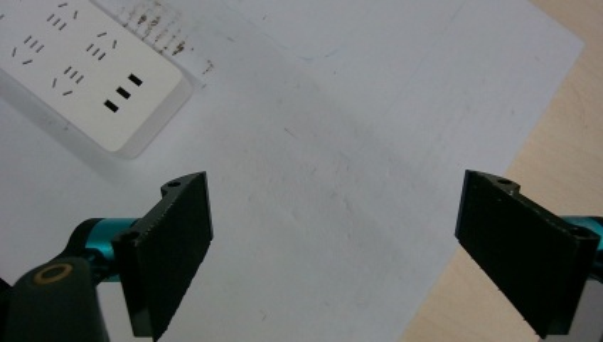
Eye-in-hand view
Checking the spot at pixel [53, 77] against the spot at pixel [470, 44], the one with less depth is the spot at pixel [53, 77].
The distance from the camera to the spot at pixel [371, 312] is 25cm.
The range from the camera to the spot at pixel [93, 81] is 24cm.
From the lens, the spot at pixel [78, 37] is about 25cm away.
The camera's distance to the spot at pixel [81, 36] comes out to 25cm.
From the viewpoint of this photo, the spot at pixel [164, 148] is 27cm away.
